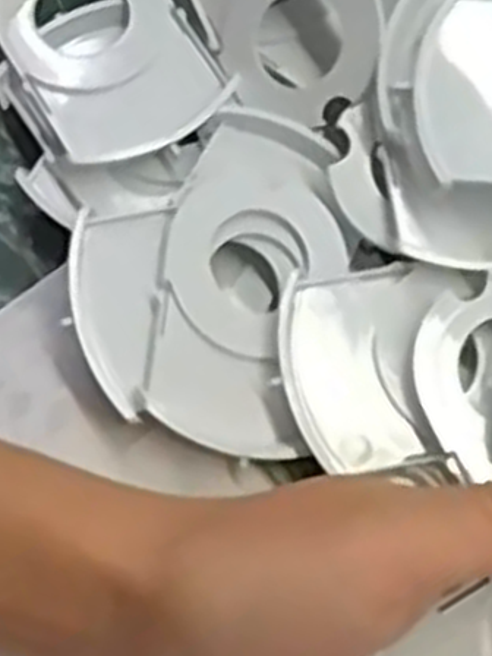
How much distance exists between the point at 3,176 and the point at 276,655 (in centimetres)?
17.3

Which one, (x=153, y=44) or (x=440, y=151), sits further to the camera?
(x=153, y=44)

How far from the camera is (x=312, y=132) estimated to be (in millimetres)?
337

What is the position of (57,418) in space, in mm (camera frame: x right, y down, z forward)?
(-52, 24, 319)

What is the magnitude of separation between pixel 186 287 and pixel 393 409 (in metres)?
0.065

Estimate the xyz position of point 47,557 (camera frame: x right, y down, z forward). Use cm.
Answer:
(-4.4, 5.0, 26.1)

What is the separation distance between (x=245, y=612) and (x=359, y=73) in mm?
162

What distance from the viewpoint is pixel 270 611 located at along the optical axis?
239 millimetres

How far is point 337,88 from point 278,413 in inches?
3.82

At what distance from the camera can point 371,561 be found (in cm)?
23.9

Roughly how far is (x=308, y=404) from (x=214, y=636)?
8.6 centimetres

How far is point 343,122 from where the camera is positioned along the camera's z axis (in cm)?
33.2

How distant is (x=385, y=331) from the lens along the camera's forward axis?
321 millimetres

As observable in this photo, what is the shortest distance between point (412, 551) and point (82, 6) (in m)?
0.203

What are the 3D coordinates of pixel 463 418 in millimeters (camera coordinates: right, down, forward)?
(57, 23, 309)

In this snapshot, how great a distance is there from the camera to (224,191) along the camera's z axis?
0.326m

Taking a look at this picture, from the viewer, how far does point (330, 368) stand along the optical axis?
0.318m

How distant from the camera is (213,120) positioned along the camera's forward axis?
1.099 feet

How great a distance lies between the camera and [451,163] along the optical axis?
1.009 ft
